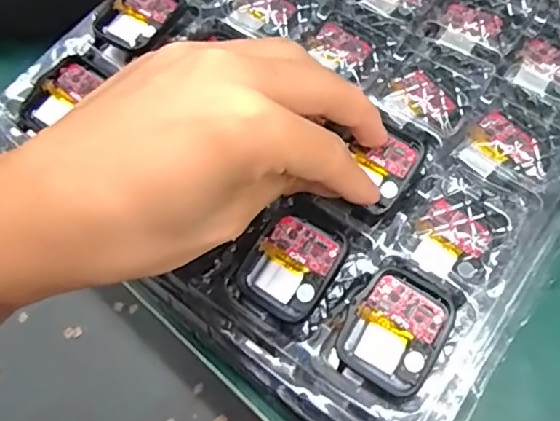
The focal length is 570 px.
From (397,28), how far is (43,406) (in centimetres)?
96.5

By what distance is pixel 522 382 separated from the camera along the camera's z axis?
0.280 meters

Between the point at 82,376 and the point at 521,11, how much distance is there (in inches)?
38.19

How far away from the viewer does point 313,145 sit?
0.198m

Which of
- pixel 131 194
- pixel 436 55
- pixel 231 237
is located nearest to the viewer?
pixel 131 194

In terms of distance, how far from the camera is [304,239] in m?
0.246

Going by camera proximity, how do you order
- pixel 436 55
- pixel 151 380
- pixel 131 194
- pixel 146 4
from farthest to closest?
pixel 151 380 > pixel 146 4 > pixel 436 55 > pixel 131 194

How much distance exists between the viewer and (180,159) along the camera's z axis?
18.4 cm

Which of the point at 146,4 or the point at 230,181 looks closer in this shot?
the point at 230,181

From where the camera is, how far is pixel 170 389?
3.321 ft

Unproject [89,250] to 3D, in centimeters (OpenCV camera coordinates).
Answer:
(-5.9, 1.2, 19.3)

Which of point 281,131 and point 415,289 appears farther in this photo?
point 415,289

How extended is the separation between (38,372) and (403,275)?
96.7 cm

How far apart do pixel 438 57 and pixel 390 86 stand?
30 millimetres

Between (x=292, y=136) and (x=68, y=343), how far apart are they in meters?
0.970

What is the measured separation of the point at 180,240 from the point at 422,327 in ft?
0.328

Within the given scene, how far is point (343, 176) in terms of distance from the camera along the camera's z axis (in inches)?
8.47

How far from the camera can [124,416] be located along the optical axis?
3.314 feet

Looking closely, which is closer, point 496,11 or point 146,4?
point 496,11

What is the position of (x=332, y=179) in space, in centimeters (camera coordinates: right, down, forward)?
(2.0, -1.2, 21.4)

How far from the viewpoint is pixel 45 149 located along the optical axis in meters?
0.202

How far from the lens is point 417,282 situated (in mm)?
232

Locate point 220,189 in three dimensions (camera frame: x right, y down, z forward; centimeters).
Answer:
(-1.9, -0.8, 19.4)
